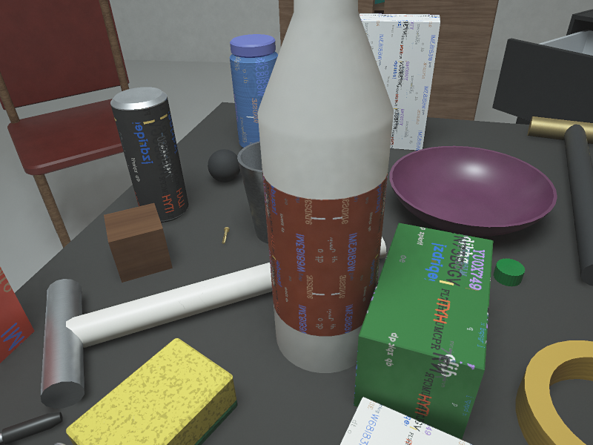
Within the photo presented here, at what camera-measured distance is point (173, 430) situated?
266mm

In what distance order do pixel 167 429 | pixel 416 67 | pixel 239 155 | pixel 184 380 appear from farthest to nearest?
pixel 416 67
pixel 239 155
pixel 184 380
pixel 167 429

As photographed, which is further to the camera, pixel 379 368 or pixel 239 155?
pixel 239 155

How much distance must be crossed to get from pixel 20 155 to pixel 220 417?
4.335 ft

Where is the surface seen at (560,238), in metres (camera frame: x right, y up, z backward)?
(0.262, -0.016, -0.455)

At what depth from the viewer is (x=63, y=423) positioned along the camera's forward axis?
309 mm

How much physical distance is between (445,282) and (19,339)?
1.074ft

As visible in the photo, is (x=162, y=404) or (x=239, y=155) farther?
(x=239, y=155)

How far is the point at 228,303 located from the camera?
38.5 centimetres

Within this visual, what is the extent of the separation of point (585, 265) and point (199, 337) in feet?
1.09

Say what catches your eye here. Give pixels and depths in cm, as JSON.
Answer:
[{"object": "jar", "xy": [250, 80], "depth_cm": 56.6}, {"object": "block", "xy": [137, 242], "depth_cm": 40.6}, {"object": "can", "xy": [151, 150], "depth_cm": 44.6}, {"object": "hammer", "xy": [127, 321], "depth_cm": 35.5}]

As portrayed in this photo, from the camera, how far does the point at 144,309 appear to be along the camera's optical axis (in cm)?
36.0

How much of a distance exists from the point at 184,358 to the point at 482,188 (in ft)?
1.26

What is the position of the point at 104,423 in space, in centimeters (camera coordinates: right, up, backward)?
(-11.3, -11.9, -27.1)

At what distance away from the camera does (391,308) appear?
0.942ft

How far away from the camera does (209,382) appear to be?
29.2 centimetres

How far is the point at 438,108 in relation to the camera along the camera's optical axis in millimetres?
1687

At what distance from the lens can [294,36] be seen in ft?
0.74
